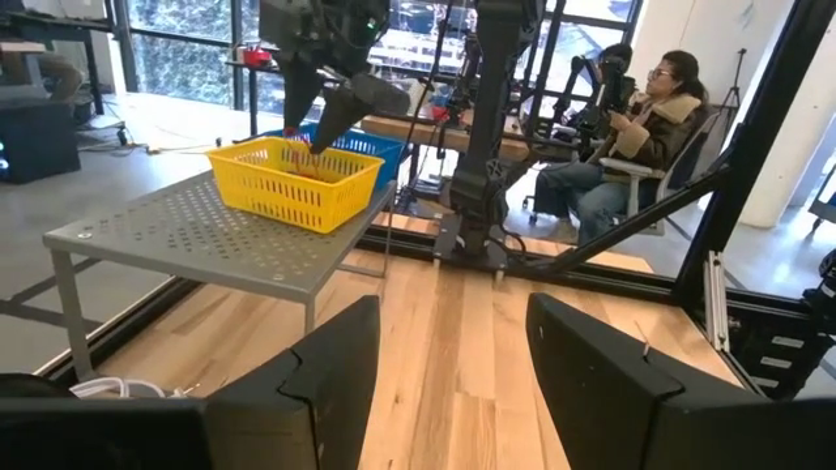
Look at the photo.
**Going by the picture, should the white column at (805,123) be shifted left or right to make it more off-centre?**
right

**After exchanging the two side halves of this picture, would the left half contain the yellow bin at (263,189)?**
no

